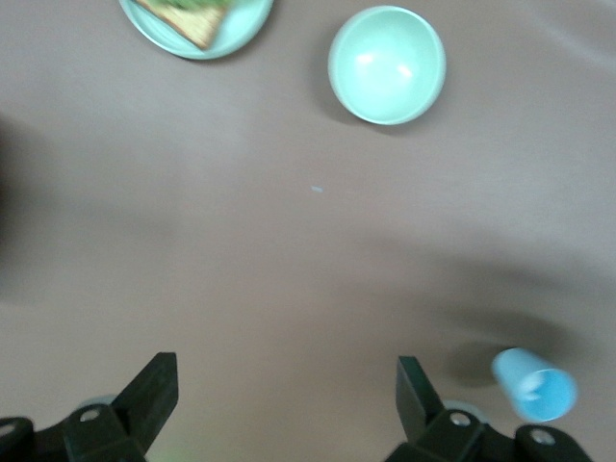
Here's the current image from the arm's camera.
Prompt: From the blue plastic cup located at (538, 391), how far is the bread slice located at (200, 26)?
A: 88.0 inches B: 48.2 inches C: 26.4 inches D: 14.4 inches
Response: C

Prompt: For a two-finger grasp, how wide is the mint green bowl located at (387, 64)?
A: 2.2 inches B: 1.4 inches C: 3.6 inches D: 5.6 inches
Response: D

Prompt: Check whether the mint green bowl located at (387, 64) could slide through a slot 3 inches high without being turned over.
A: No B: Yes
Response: B

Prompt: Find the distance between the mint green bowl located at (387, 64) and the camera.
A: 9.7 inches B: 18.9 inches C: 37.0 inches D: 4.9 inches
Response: B

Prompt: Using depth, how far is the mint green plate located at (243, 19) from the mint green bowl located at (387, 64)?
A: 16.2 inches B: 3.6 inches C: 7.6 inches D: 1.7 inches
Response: C

